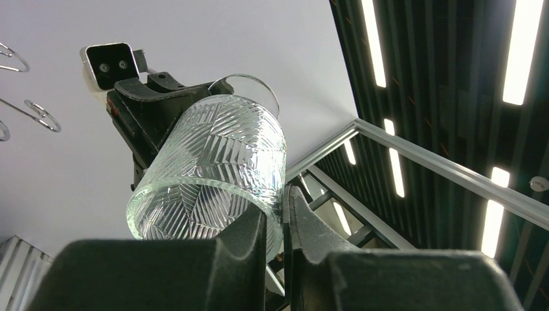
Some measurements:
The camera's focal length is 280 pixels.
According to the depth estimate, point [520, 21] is fifty-two inches from the camera.
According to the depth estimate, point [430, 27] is sixty-eight inches from the camera.
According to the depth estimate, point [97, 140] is twenty-four inches from the camera.
